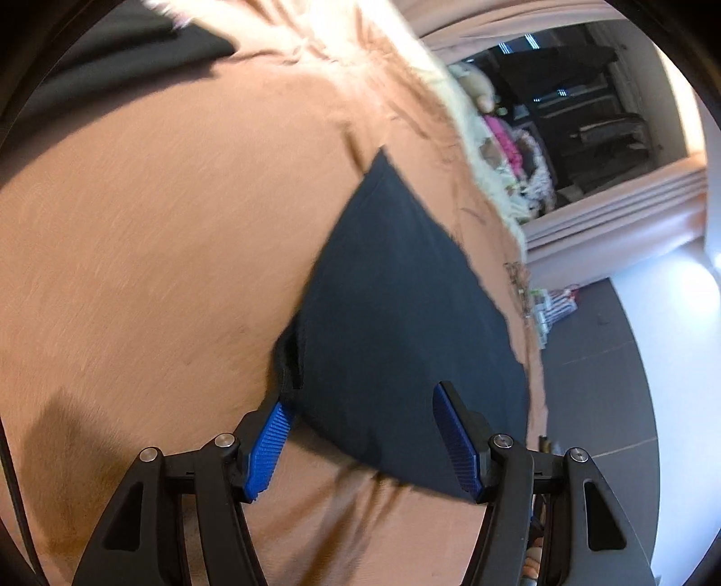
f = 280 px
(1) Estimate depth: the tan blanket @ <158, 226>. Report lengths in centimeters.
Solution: Around 9.8 centimeters
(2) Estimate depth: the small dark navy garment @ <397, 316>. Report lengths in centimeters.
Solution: Around 21.9 centimeters
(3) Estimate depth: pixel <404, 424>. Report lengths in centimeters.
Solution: Around 18.8 centimeters
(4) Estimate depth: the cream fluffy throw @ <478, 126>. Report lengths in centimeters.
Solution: Around 122.0 centimeters
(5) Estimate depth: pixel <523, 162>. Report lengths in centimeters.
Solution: Around 139.7 centimeters
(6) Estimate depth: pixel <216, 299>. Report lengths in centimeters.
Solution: Around 11.5 centimeters
